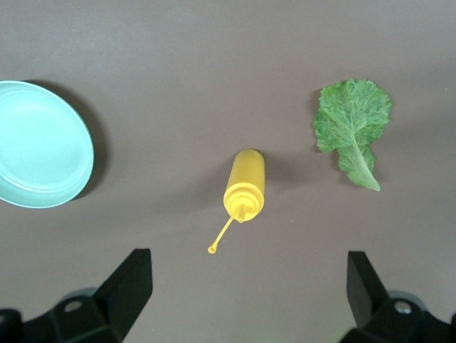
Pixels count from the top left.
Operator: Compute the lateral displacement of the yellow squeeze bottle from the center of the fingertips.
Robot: 0.8 inches left.
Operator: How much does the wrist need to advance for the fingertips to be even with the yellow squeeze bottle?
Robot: Around 8.5 inches.
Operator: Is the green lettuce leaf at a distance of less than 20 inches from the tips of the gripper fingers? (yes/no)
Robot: Yes.
